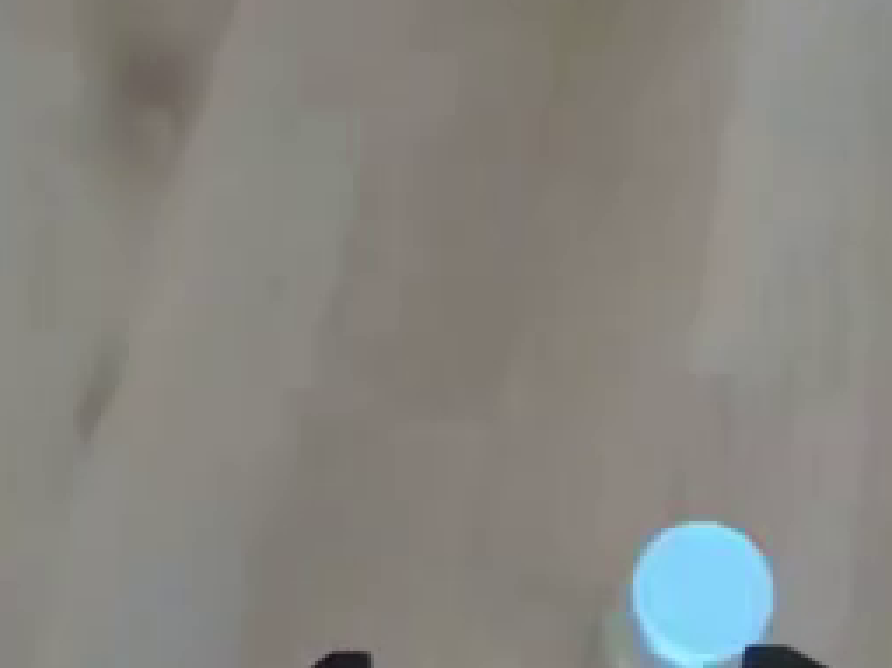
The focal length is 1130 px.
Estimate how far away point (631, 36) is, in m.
0.317
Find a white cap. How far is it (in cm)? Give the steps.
Position in the image: (701, 585)
Opposite edges: (634, 618), (770, 572)
Span in the image = sqrt((770 - 634)^2 + (618 - 572)^2) = 144 px
Physical span: about 2.8 cm
Distance = focal length * physical span / span in the image = 1130 * 2.8 / 144 = 22.0 cm
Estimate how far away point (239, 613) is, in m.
0.271
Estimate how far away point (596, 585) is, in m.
0.274
